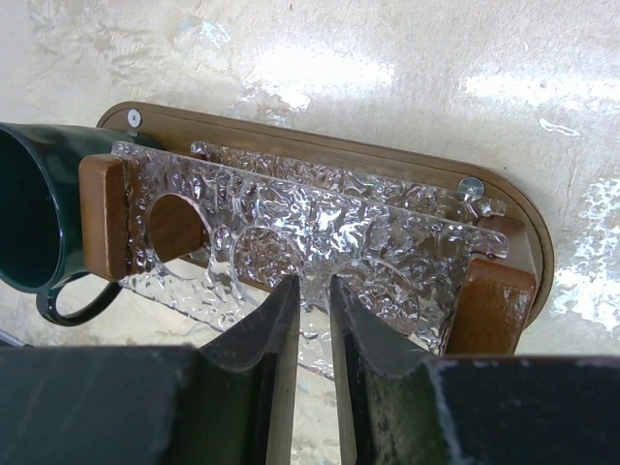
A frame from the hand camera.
Pixel [186, 138] and the tray at [523, 207] differ in depth, and the closer of them is the tray at [523, 207].
By my estimate, pixel [435, 60] is 0.195 m from the camera.
The estimated distance from pixel [387, 248] to the tray at [523, 207] is 0.082 m.
Along the camera's viewing axis, pixel [580, 267] is 0.190 m out.
